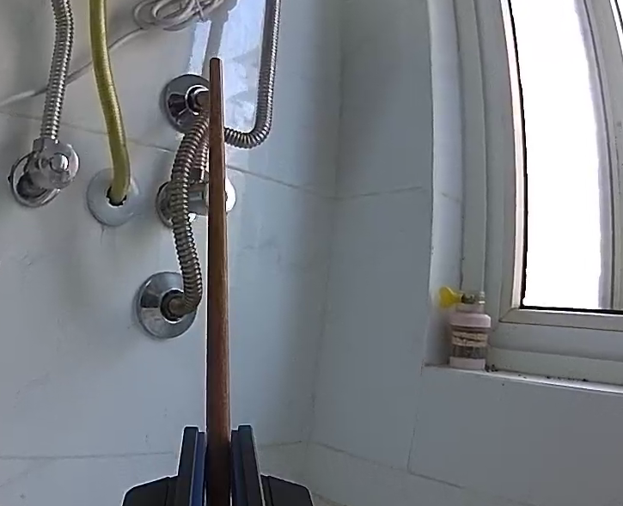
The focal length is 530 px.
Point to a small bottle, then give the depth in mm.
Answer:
(464,331), 535 mm

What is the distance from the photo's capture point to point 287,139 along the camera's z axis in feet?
2.017

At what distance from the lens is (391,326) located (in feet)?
1.874

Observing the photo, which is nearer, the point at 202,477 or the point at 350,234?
the point at 202,477

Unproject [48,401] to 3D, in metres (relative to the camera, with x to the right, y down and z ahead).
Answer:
(-0.227, 0.128, 0.407)

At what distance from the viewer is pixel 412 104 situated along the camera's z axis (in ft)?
1.956

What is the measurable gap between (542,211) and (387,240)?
190 millimetres

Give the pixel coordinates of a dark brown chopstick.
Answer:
(216,286)

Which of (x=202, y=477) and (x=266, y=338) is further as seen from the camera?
(x=266, y=338)

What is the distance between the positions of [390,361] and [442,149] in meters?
0.242

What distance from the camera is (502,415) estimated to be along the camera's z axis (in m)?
0.461

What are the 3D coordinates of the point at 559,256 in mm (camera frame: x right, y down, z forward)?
(282, -3, 551)

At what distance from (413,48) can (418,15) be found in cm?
4.9

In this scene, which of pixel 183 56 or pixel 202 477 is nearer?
pixel 202 477

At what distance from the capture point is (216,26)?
0.546m

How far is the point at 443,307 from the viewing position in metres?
0.553

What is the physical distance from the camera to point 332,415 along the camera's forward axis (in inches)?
23.83

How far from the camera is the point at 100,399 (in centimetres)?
44.2

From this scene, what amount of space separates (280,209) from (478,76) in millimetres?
300
